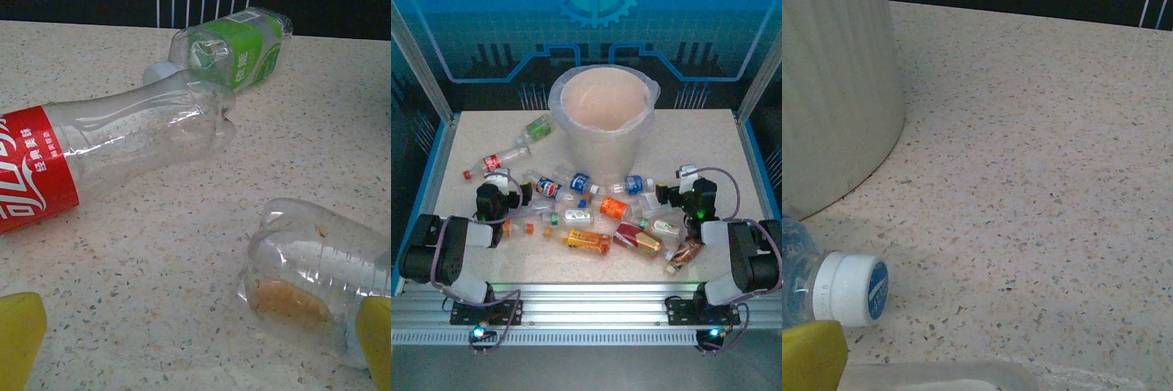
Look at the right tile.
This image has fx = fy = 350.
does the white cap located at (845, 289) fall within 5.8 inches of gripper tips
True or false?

true

